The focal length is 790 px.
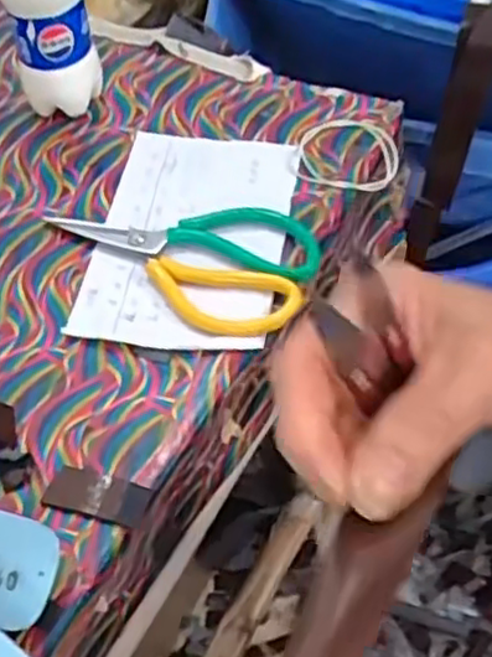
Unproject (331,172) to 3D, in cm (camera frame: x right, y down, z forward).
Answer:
(6.0, -11.0, 59.2)

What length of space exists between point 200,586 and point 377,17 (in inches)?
29.37

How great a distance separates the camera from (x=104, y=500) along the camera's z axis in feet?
1.40

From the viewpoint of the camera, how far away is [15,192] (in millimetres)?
584

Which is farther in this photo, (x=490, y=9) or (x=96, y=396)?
(x=490, y=9)

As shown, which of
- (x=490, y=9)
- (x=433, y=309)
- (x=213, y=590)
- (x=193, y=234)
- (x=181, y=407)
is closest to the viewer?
(x=433, y=309)

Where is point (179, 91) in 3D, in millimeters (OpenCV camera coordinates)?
(-55, -190, 657)

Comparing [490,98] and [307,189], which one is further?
[490,98]

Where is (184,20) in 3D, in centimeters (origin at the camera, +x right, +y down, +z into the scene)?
(-5.8, -27.7, 74.5)

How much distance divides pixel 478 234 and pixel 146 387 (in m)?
0.41

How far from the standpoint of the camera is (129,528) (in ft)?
1.38

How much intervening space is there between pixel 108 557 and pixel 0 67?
442mm

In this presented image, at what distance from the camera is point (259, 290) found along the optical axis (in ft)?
1.71

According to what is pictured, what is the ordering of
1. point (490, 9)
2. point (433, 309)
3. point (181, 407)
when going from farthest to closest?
point (490, 9) → point (181, 407) → point (433, 309)

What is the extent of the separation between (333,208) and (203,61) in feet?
0.64

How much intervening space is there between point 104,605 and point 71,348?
162 millimetres

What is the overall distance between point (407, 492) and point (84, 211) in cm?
40.4

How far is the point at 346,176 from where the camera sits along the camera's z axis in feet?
1.92

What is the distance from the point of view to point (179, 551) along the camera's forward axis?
1.561 feet

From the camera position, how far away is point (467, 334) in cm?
25.3

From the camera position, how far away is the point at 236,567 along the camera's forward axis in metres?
1.10

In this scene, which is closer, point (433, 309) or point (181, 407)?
point (433, 309)

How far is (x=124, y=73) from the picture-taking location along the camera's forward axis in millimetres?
666
